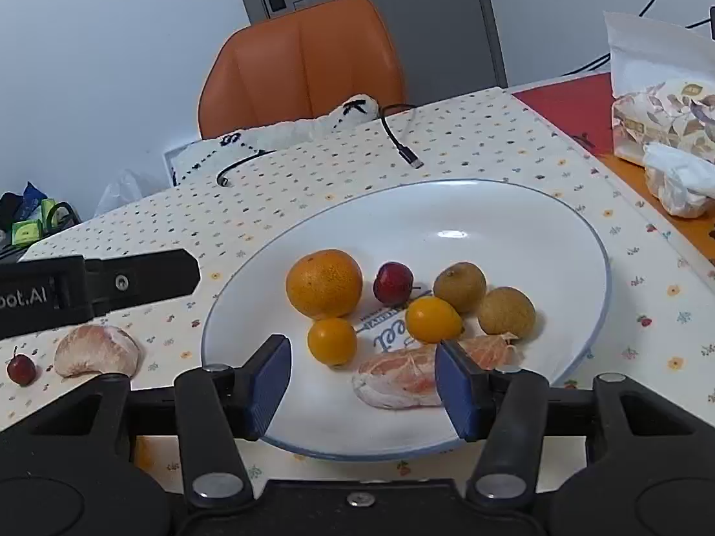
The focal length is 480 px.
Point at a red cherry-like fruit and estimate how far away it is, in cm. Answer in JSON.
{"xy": [392, 281], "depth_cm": 26.1}
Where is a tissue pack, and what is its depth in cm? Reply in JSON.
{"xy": [695, 128], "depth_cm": 27.1}
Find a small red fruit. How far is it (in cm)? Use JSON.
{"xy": [20, 369], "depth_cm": 30.0}
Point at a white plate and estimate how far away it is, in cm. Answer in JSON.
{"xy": [553, 230], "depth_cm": 24.6}
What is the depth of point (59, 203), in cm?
173.8
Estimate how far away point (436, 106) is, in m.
0.592
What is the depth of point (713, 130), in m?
0.257
